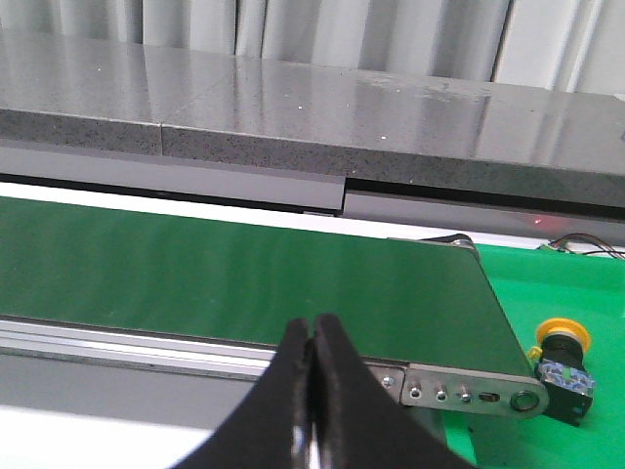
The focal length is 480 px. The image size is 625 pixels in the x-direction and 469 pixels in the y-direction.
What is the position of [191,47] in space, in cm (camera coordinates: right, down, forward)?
(-26.8, -40.1, 110.4)

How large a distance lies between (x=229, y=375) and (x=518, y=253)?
0.337m

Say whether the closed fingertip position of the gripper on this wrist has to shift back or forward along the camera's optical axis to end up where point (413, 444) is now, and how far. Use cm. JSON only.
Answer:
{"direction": "back", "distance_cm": 5.1}

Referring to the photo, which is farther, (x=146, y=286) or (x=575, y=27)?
(x=575, y=27)

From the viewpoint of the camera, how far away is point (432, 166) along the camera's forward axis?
558mm

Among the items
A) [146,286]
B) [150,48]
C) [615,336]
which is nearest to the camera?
[146,286]

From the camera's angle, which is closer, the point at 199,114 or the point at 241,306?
the point at 241,306

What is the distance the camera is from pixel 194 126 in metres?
0.562

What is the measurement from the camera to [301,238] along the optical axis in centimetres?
39.5

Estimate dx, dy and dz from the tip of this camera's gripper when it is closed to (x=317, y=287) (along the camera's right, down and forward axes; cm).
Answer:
(0.3, 1.3, 22.0)

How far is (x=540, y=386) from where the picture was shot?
0.888 feet

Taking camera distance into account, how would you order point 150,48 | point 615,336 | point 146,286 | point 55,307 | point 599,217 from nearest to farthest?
point 55,307
point 146,286
point 615,336
point 599,217
point 150,48

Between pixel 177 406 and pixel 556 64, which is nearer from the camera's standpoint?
pixel 177 406

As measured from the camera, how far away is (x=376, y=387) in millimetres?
81

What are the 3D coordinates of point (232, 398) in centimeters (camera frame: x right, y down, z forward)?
(-4.7, 10.9, 30.0)

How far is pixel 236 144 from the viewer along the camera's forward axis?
1.837 feet

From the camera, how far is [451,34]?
3.509 feet

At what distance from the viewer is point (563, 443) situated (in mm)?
321

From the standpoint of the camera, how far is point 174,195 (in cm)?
61.0

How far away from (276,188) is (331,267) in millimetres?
254

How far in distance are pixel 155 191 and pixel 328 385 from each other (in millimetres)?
565

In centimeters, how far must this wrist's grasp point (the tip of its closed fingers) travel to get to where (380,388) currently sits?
3.7

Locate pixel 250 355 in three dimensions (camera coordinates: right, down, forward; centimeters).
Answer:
(-3.4, 7.6, 27.8)

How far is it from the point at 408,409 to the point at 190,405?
141 millimetres

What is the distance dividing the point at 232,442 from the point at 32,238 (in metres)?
0.353

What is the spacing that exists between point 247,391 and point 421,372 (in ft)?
0.345

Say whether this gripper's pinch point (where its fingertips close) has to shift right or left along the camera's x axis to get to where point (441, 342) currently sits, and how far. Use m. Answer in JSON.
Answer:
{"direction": "right", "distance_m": 0.078}
